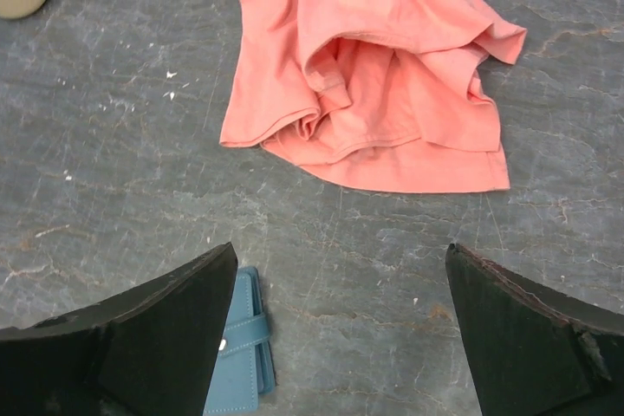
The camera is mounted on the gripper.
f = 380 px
Should the jaws be shifted right to match up with the card holder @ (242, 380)?
Answer:
no
Along the tool's pointing axis, how far past the tip is the salmon-pink cloth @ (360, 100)? No need to be exact.
Answer:
Approx. 8 inches.
Gripper needs to go left or right to reach the salmon-pink cloth?
Answer:
Right!
